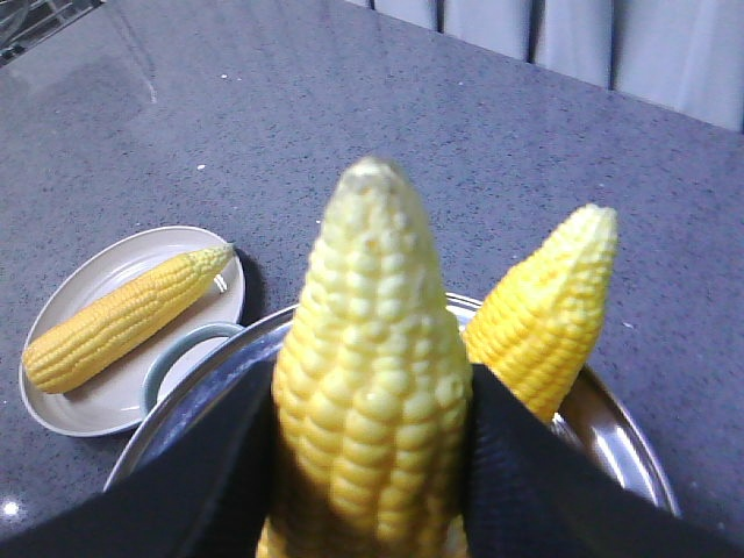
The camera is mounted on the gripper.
For the corn cob at x=78, y=348, the width is 4.4 cm.
The distance between the lens and the white round plate at x=101, y=407 is 43.6 cm.
The corn cob at x=78, y=348 has a depth from the camera of 42.9 cm.
